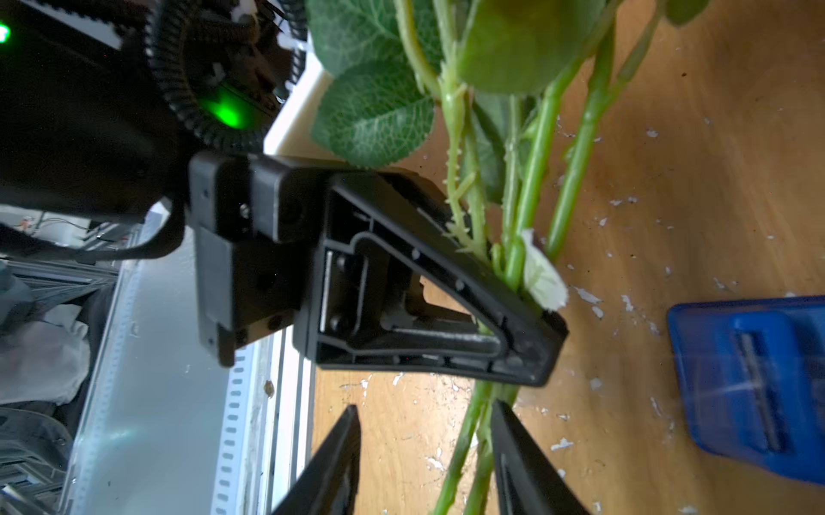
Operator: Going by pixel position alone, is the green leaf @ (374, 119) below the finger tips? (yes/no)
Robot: no
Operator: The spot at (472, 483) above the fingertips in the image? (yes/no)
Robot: no
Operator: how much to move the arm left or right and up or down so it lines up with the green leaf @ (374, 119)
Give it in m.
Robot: 0.014 m left and 0.083 m up
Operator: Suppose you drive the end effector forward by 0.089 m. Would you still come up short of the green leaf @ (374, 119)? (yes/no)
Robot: no
